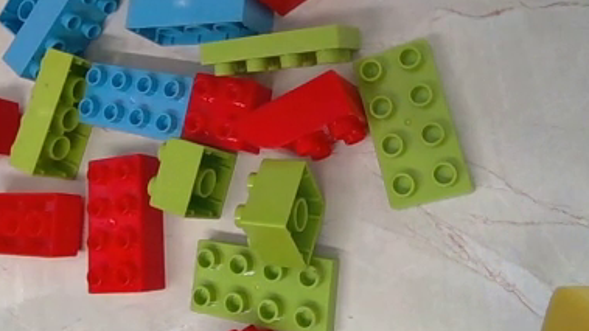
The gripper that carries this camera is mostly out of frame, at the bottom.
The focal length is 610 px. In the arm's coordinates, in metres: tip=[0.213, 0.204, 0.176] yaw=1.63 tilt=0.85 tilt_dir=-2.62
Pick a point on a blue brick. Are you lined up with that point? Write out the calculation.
Blue brick: pixel (139, 101)
Spot straight below the gripper: (429, 286)
Error right in the image ≈ -0.125 m
Error up in the image ≈ 0.087 m
Image right, in the arm's axes = (cos(yaw), sin(yaw)) = (cos(1.63), sin(1.63)) = (-0.059, 0.998)
Image up, in the arm's axes = (-sin(yaw), cos(yaw)) = (-0.998, -0.059)
Move = error right × image right + error up × image up = -0.125 × (-0.059, 0.998) + 0.087 × (-0.998, -0.059) = (-0.079, -0.130) m
Goal = tip + move = (0.213, 0.204) + (-0.079, -0.130) = (0.134, 0.074) m
Length of the move = √((-0.079)² + (-0.130)²) = 0.152 m
Lined up (within 0.02 m)? 0.152 ≥ 0.02, so no
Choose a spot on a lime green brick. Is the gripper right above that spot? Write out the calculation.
Lime green brick: pixel (418, 153)
Spot straight below the gripper: (429, 286)
Error right in the image ≈ 0.003 m
Error up in the image ≈ 0.051 m
Image right, in the arm's axes = (cos(yaw), sin(yaw)) = (cos(1.63), sin(1.63)) = (-0.059, 0.998)
Image up, in the arm's axes = (-sin(yaw), cos(yaw)) = (-0.998, -0.059)
Move = error right × image right + error up × image up = 0.003 × (-0.059, 0.998) + 0.051 × (-0.998, -0.059) = (-0.051, 0.000) m
Goal = tip + move = (0.213, 0.204) + (-0.051, 0.000) = (0.162, 0.204) m
Length of the move = √((-0.051)² + 0.000²) = 0.051 m
Lined up (within 0.02 m)? 0.051 ≥ 0.02, so no
